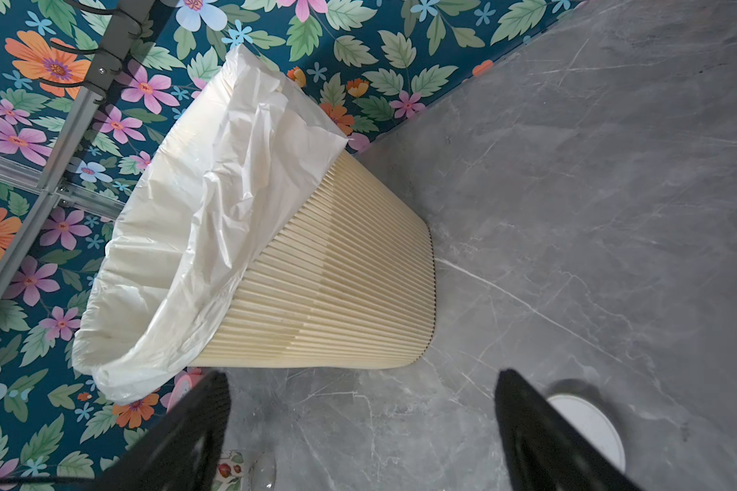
* **jaw tips to the cream ribbed bin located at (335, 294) forward along the approach axis:** 0.147 m
* **fingertip-to-cream ribbed bin lateral offset:** left: 0.015 m
